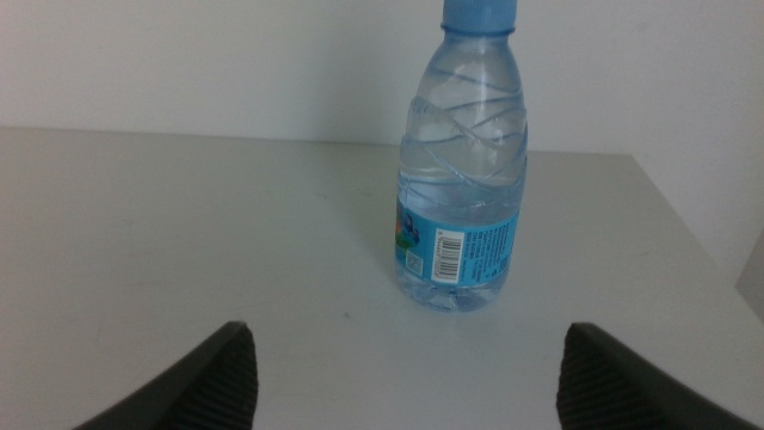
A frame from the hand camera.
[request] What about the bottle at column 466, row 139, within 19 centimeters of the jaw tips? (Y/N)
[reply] Y.
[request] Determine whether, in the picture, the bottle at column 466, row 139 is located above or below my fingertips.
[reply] Above.
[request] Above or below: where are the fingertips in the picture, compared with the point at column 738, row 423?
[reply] Above.
